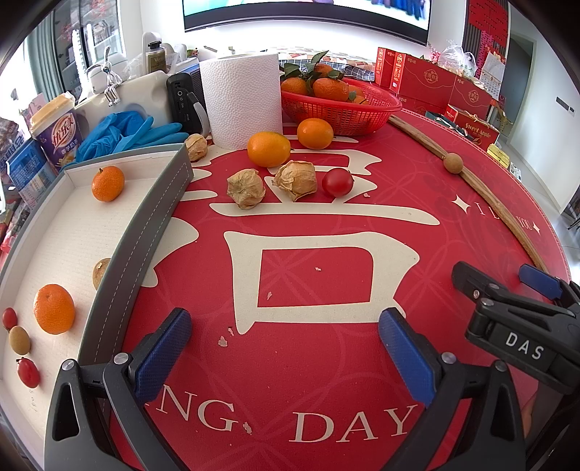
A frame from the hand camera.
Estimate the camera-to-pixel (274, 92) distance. 17.9 cm
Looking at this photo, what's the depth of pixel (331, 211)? 15.8 cm
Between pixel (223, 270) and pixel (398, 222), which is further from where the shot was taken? Pixel (398, 222)
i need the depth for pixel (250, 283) 12.4 cm
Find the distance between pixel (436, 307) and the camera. 11.2 cm
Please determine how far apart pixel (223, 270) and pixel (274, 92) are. 17.3 cm
